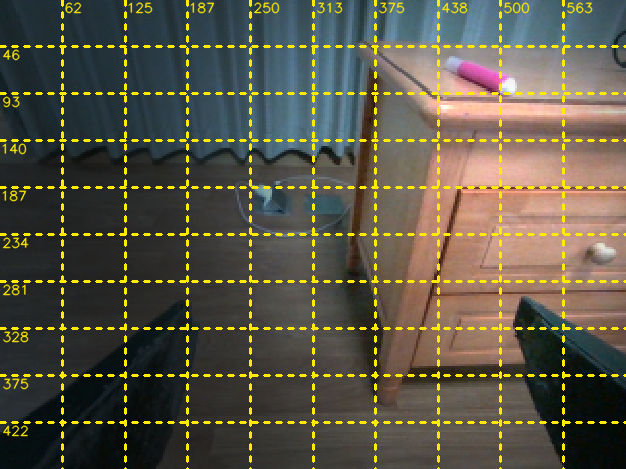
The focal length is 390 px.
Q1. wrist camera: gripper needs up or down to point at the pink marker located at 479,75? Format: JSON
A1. {"estimate": "up"}

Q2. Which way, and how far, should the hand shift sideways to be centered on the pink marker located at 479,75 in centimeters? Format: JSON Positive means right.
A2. {"right_cm": 16.2}

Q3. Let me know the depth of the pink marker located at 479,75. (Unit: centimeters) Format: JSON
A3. {"estimate_cm": 39.9}

